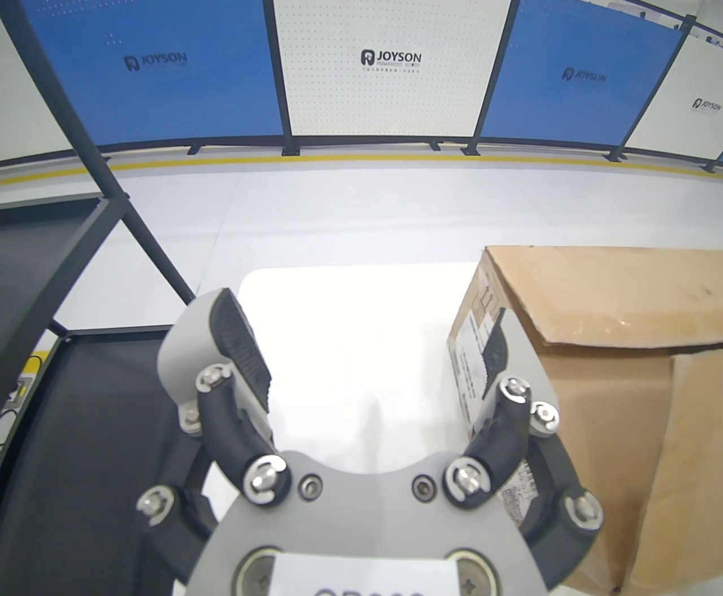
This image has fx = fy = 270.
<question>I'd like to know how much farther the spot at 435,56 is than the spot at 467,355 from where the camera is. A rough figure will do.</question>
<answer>about 1.4 meters</answer>
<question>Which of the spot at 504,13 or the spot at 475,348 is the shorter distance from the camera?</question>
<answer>the spot at 475,348</answer>
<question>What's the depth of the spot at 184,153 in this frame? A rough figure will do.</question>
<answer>about 2.0 meters</answer>
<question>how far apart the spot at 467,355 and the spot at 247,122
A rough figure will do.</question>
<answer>about 2.4 meters</answer>
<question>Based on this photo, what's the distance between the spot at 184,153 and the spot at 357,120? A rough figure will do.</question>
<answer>about 1.4 meters</answer>
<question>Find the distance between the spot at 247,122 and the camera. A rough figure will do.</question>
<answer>about 1.9 meters</answer>
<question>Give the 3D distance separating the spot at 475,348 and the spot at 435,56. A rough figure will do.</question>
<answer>about 2.3 meters</answer>
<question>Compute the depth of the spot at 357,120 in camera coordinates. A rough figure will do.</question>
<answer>about 2.0 meters</answer>
